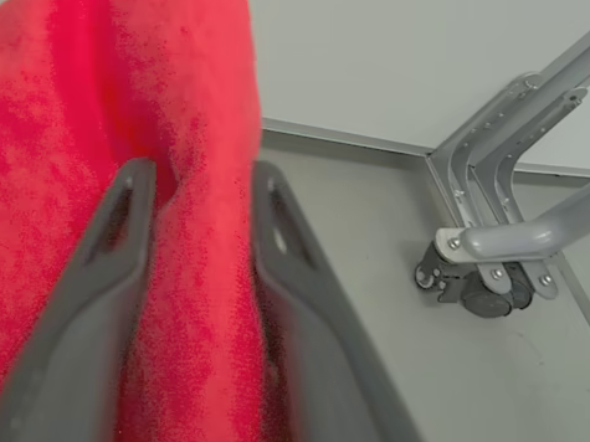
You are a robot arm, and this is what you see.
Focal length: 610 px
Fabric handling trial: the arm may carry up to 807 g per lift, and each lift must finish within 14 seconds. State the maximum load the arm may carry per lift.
The arm may carry up to 807 g per lift.
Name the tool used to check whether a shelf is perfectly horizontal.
A spirit level
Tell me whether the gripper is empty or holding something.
The gripper is holding something between its fingers.
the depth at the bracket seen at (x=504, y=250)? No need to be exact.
0.76m
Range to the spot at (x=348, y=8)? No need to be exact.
0.63m
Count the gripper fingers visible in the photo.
There are two gripper fingers visible.
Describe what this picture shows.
A grey gripper holds a soft red cloth above a grey floor, with a metal frame on dark caster wheels standing to the right near a pale wall.
